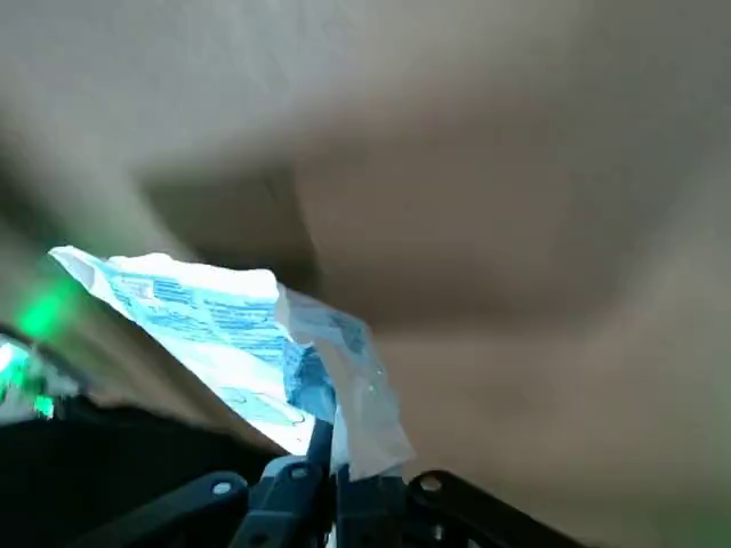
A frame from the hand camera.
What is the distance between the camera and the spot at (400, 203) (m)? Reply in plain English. The spot at (400, 203) appears at a camera distance of 0.176m.
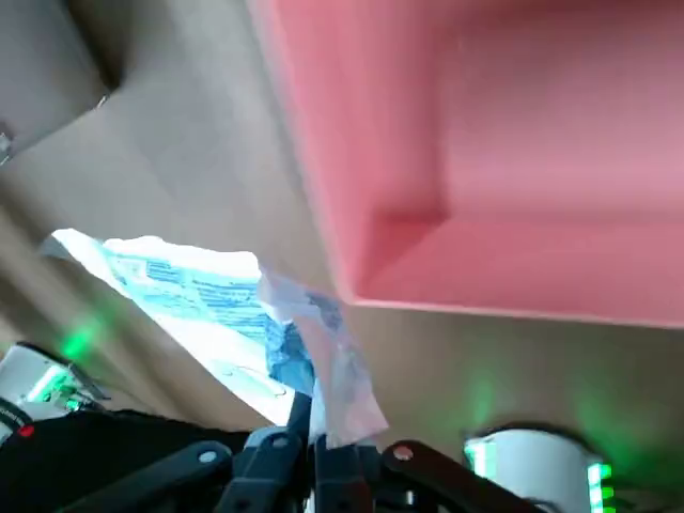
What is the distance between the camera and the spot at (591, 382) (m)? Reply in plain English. The spot at (591, 382) appears at a camera distance of 0.475m.
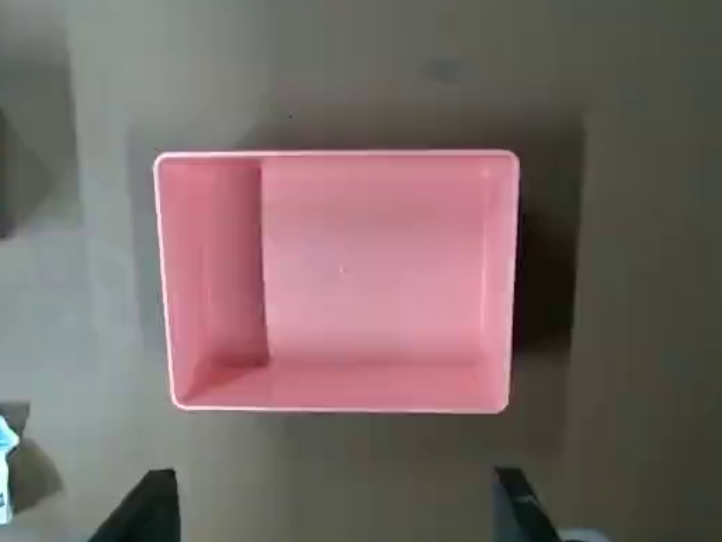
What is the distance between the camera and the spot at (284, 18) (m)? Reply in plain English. The spot at (284, 18) appears at a camera distance of 0.553m.
